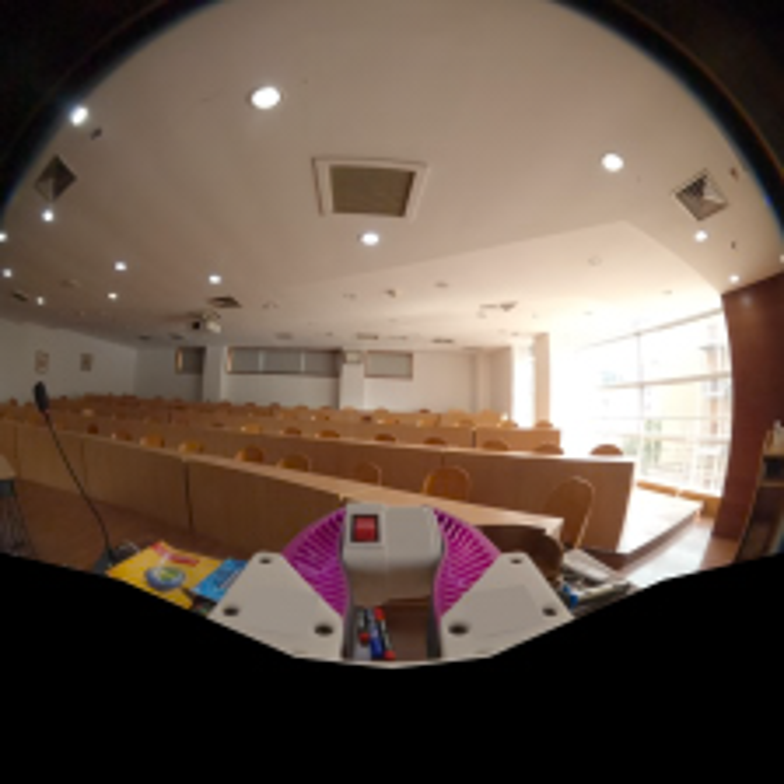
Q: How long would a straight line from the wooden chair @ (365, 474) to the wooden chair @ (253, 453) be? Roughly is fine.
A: 1370mm
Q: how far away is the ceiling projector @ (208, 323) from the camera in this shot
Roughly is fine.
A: 3549mm
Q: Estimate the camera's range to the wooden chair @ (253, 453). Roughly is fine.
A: 3083mm
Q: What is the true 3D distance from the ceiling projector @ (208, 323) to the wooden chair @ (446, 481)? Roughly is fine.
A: 3562mm
